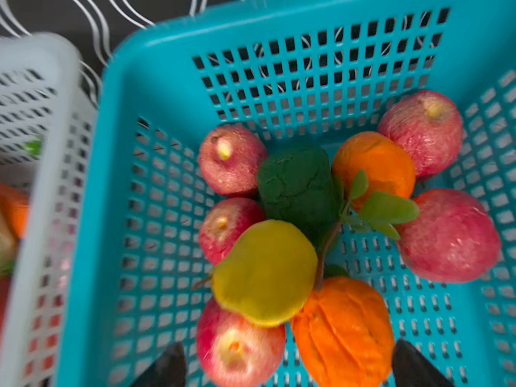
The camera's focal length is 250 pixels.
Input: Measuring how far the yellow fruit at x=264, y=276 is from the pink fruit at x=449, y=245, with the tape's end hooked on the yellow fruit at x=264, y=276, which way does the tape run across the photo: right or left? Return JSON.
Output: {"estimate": "right"}
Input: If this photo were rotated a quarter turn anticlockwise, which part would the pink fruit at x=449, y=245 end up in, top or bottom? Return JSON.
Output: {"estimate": "top"}
